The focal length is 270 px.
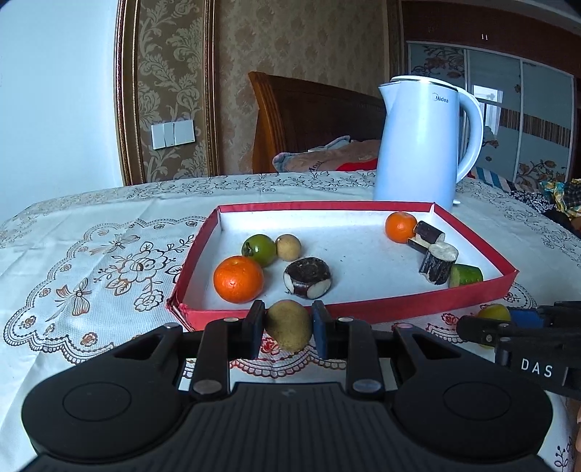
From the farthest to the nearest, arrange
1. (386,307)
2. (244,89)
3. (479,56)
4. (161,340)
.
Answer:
(479,56)
(244,89)
(386,307)
(161,340)

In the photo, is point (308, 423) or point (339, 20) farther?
point (339, 20)

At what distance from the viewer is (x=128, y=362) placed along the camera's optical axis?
6.2cm

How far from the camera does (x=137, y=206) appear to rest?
0.46 m

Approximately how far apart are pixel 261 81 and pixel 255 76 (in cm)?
4.1

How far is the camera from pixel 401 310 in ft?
0.66

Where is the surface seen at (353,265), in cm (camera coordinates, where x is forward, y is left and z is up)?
(28.4, -7.1, -2.6)

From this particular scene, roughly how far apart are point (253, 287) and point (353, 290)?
9.5cm

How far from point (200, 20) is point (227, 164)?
0.67 metres

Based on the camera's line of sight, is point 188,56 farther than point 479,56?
No

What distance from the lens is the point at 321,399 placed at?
0.181ft

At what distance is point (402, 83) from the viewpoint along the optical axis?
345mm

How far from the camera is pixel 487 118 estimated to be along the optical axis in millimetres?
2487

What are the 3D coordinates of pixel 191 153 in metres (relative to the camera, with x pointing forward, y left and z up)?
(0.976, 0.375, 0.342)

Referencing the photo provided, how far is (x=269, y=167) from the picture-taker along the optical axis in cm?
123.4

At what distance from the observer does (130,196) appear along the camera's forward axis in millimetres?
518

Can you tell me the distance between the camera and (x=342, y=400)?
55 millimetres

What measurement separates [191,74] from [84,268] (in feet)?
2.93

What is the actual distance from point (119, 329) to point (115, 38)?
931mm

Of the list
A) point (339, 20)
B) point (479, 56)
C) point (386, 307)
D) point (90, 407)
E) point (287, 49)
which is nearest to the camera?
point (90, 407)

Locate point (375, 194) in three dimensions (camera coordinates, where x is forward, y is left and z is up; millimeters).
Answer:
(466, -158, 85)

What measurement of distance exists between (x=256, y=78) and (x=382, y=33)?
200.0 centimetres
